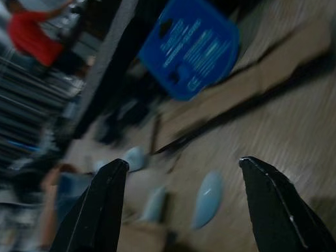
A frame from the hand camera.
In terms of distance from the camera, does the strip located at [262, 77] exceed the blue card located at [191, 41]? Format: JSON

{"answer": false}

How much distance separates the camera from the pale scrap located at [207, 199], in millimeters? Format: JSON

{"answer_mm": 157}

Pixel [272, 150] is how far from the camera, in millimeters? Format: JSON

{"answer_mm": 138}

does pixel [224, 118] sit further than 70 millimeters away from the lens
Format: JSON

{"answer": true}

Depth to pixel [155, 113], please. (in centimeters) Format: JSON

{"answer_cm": 26.7}

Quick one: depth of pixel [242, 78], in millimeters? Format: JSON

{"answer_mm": 166}

